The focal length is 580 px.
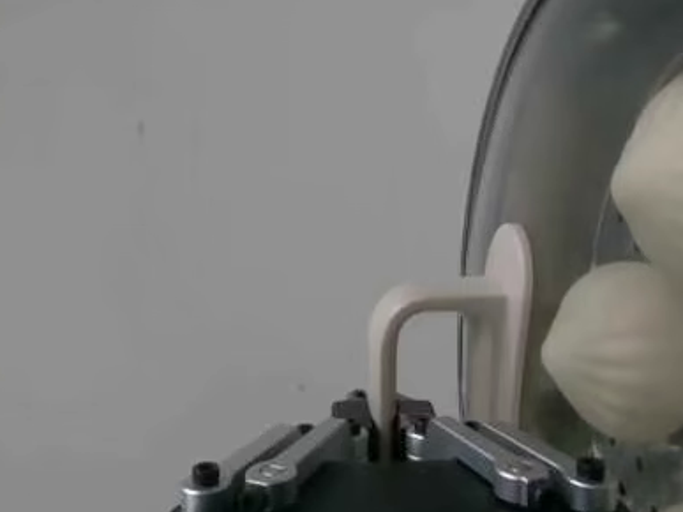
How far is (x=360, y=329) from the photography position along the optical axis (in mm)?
510

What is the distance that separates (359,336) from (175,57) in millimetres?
282

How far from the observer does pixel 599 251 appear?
272 mm

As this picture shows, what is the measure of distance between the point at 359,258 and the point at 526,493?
36.3 cm

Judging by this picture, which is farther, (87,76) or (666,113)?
(87,76)

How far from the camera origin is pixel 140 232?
501 mm

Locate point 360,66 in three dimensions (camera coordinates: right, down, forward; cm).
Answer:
(1.6, -15.8, 48.9)

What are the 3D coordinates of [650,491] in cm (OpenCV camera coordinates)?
(14.5, 11.1, 26.6)

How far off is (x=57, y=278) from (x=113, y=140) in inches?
5.11

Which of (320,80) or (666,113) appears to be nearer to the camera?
(666,113)

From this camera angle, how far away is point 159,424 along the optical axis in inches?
20.35

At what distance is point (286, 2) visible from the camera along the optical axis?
483 mm

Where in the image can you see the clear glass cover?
(556, 152)

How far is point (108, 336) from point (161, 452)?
115 millimetres

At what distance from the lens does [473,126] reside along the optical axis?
1.623ft

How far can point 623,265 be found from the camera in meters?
0.253

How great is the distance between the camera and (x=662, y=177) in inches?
7.02

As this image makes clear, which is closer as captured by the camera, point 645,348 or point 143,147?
point 645,348
